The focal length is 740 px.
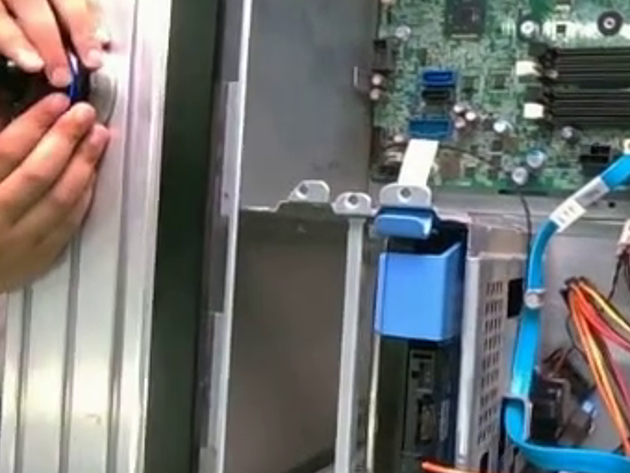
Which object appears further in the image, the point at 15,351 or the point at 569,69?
the point at 15,351

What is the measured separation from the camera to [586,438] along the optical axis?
0.336 metres

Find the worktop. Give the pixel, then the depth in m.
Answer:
[113,344], 0.490 m

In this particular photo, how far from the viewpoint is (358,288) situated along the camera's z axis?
0.786 feet

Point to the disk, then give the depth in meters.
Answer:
[412, 418], 0.231 meters

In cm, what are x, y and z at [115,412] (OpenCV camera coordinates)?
(-12.5, 11.2, 48.8)

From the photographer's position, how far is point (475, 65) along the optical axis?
1.188ft

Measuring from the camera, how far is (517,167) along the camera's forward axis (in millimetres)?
350

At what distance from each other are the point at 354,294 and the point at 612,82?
0.176 m

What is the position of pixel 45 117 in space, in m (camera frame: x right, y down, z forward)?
(-0.158, -0.071, 0.463)

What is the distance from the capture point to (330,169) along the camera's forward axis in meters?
0.359

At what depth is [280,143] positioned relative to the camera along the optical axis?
1.051 feet

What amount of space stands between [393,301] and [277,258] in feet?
0.315

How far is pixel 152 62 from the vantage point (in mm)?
481

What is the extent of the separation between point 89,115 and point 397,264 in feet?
1.005

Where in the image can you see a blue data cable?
[529,353]

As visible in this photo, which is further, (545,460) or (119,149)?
(119,149)

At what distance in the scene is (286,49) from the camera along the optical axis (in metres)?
0.319

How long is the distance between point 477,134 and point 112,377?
11.16 inches

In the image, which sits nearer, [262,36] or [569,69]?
[262,36]
